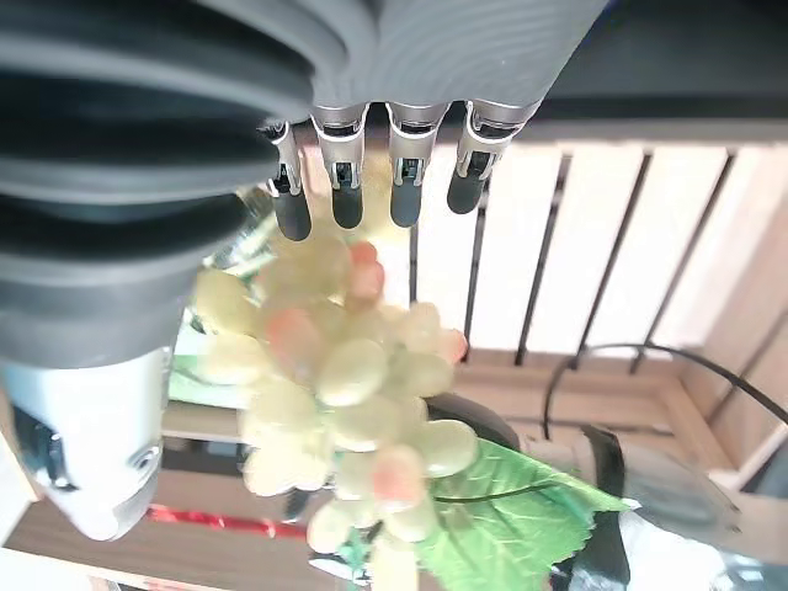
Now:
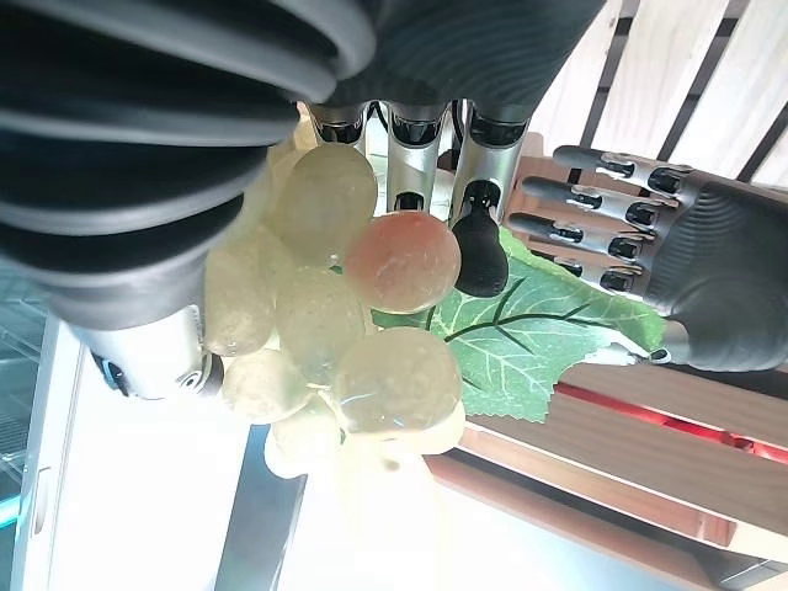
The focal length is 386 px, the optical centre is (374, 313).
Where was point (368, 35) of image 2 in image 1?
moved
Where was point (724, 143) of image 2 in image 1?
[501, 323]
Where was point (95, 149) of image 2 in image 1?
on the gripper
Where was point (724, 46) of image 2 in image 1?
[479, 270]
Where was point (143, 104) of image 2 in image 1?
on the gripper
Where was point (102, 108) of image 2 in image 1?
on the gripper
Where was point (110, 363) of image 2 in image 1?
on the gripper
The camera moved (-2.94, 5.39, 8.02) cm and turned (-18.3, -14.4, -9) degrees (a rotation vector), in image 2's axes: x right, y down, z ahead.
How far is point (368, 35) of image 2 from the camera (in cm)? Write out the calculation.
Match in image 1: it moved, so can't triangulate
Depth ≈ 6.0 cm
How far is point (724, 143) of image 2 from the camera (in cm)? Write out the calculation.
Match in image 1: (501, 323)
Lens distortion: small
With the camera's turn undone = (501, 323) rotated by (18.3, 14.4, 9) degrees = (636, 222)
Parallax in x = 636 - 724 = -88 px
Pixels from centre = 636 - 374 = 262 px
Depth = (focal length × move right - pixels from centre × move ahead) / parallax = (386 × (-2.94) - 262 × 8.02) / (-88) = (-1134.84 - 2101.24) / (-88) = -3236.08 / (-88) = 36.8 cm
